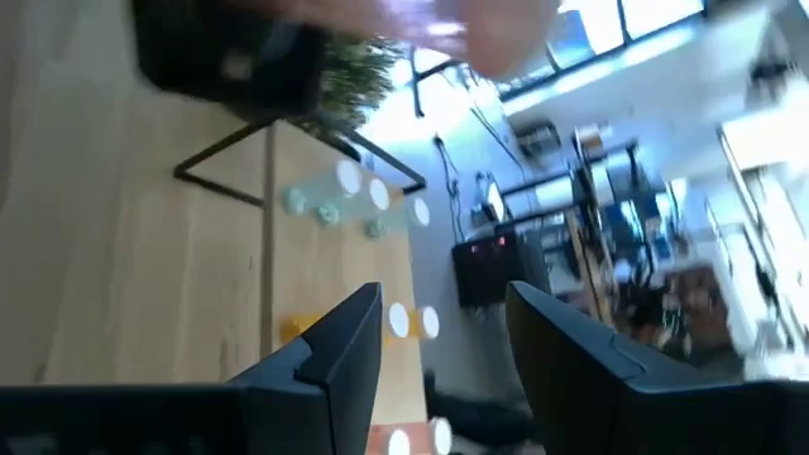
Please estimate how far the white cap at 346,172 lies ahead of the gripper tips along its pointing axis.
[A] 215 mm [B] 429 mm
A
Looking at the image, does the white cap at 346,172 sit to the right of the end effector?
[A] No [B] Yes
A
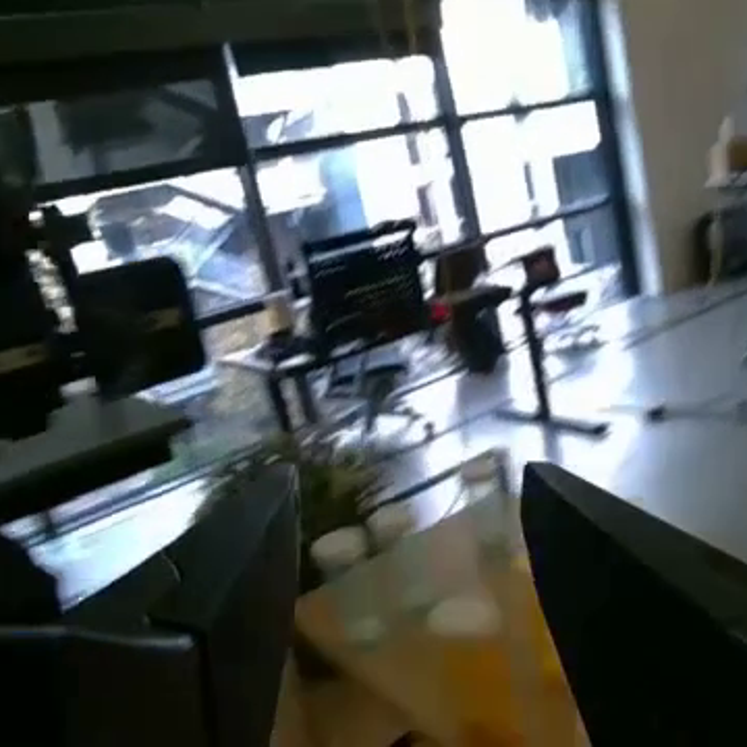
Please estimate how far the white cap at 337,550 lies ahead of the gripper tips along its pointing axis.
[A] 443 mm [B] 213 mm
B
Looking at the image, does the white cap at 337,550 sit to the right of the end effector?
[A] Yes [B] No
B
